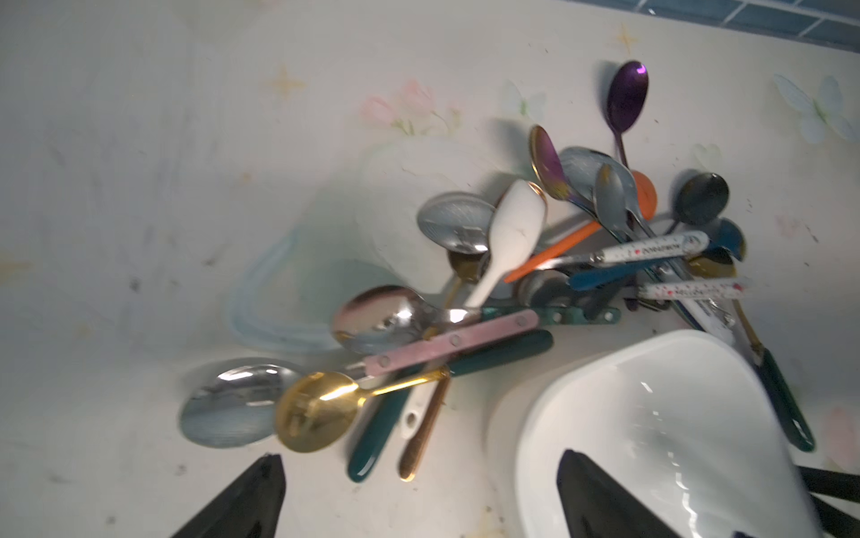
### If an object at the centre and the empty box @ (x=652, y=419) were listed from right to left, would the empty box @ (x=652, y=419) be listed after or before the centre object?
Before.

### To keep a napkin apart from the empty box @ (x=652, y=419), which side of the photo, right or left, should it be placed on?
Left.

